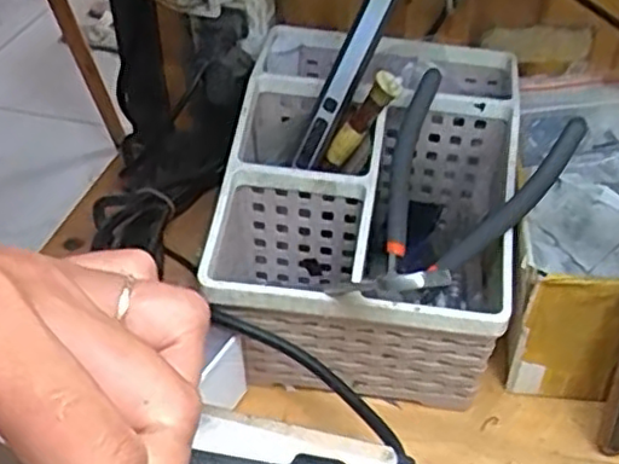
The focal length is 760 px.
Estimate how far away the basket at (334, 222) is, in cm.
43.8
